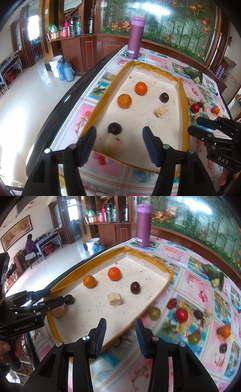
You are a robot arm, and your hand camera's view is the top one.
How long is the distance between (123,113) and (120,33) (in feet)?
4.199

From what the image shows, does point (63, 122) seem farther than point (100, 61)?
No

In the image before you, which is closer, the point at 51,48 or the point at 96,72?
the point at 96,72

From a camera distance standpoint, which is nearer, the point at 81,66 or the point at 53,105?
the point at 53,105

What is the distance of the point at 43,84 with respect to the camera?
1.343m

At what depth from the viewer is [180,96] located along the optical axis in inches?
9.36

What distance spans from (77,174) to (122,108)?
0.569 ft

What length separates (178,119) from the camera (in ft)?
0.661

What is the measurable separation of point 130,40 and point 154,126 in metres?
0.385

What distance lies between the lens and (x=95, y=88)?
0.243m

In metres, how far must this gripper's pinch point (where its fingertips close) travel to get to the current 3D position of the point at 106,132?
0.050

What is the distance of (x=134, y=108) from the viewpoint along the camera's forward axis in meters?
0.214

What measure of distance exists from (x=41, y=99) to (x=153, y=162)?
65.88 inches

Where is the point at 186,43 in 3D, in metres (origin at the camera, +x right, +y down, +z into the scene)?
(0.985, -0.880, 0.854)

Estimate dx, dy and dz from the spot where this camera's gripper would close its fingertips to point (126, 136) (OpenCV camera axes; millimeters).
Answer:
(15, 28, 38)

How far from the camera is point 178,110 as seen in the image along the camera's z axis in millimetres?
221

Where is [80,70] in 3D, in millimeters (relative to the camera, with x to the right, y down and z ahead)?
(-662, -565, 1395)

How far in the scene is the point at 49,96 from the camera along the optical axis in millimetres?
1182

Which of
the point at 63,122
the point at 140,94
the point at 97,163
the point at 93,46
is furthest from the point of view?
the point at 93,46

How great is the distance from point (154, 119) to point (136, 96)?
79 millimetres

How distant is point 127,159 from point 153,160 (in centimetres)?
8.6

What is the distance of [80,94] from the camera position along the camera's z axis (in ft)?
0.740

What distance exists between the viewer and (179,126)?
0.188 meters

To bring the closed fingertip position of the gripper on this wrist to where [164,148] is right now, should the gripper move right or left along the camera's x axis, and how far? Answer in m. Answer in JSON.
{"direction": "right", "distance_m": 0.042}

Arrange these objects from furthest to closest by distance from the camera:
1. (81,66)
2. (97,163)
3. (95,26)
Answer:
(81,66), (95,26), (97,163)

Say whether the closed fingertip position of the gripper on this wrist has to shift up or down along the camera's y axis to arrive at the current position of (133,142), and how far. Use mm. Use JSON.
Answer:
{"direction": "down", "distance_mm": 37}

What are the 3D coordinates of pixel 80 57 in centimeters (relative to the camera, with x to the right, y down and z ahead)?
(-60.7, -71.7, 122.2)
